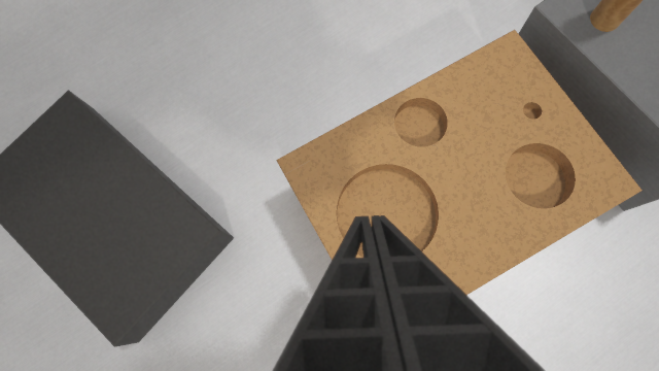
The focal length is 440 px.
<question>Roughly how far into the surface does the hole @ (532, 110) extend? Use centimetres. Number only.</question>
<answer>0.5</answer>
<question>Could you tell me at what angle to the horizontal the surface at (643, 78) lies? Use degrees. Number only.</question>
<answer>0</answer>
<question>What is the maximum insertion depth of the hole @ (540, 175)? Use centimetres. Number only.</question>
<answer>0.8</answer>
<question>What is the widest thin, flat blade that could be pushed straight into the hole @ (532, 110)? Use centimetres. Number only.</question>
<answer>0.8</answer>
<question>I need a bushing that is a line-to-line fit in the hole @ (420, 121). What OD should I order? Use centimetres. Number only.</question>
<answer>2.2</answer>
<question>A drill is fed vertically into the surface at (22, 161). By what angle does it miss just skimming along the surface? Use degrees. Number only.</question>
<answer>90</answer>
